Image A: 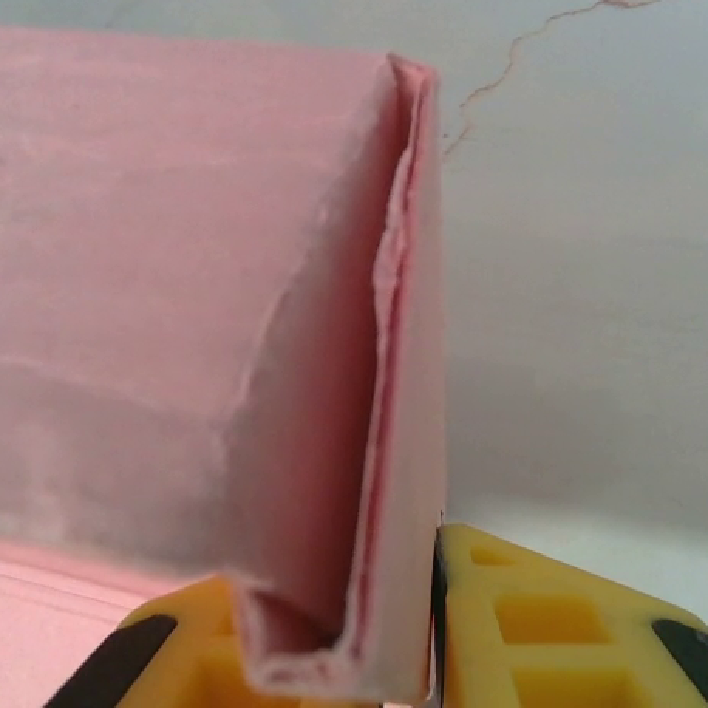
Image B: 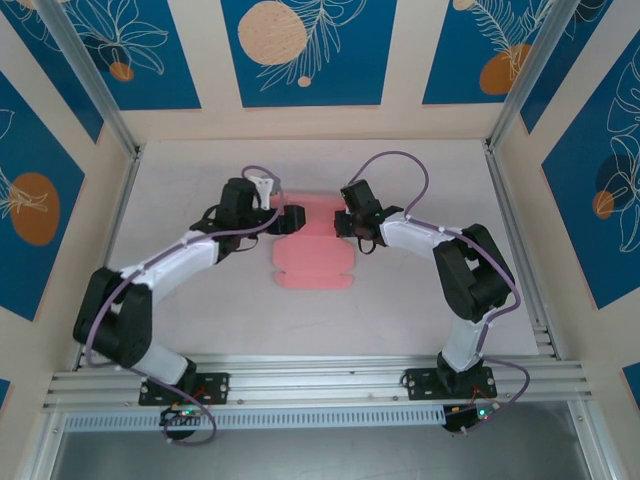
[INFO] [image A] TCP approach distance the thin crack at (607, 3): 113 millimetres
